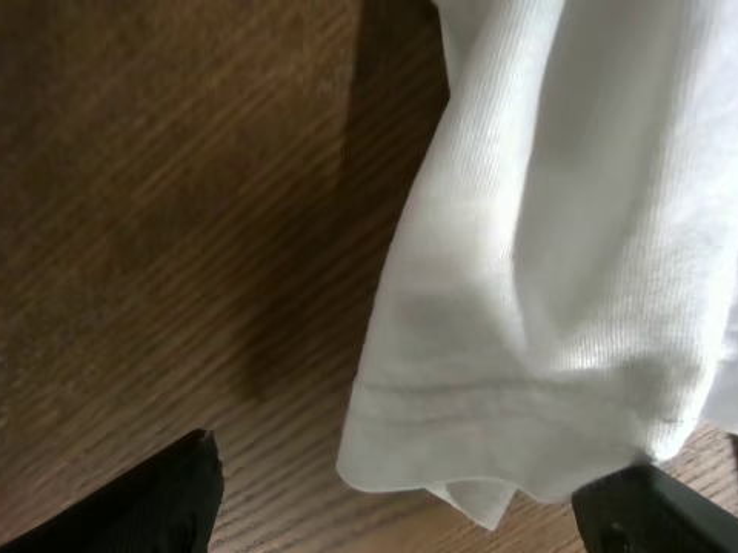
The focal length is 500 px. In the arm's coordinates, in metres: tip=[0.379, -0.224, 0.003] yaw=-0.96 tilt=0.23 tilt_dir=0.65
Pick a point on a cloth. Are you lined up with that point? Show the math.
Cloth: pixel (638, 261)
Where the gripper would land: (395, 456)
Gap right in the picture ≈ 0.037 m
Gap up in the picture ≈ 0.040 m
Picture right, in the arm's axes = (cos(yaw), sin(yaw)) = (cos(-0.96), sin(-0.96)) = (0.574, -0.819)
Picture up, in the arm's axes = (-sin(yaw), cos(yaw)) = (0.819, 0.574)
Move = gap right · picture right + gap up · picture up = 0.037 · (0.574, -0.819) + 0.040 · (0.819, 0.574) = (0.054, -0.007) m
New position = tip + move = (0.379, -0.224) + (0.054, -0.007) = (0.433, -0.231) m
Length of the move = √(0.054² + (-0.007)²) = 0.054 m
Lined up (within 0.02 m)? 0.054 ≥ 0.02, so no
